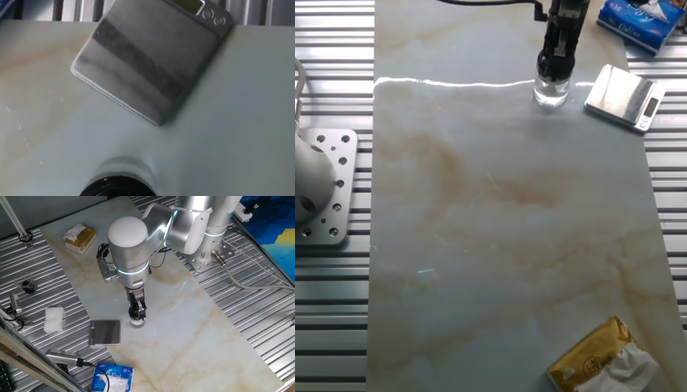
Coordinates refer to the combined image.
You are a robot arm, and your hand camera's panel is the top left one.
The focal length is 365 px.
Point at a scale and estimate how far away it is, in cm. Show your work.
Position in the image: (154, 50)
Opposite edges: (105, 13), (199, 74)
Size in the image = sqrt((199 - 105)^2 + (74 - 13)^2) = 112 px
Physical size ≈ 10.4 cm
Depth = focal length * physical size / size in the image = 365 * 10.4 / 112 = 33.9 cm
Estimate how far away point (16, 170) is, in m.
0.359
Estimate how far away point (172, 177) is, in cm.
35.2
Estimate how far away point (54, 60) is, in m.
0.358
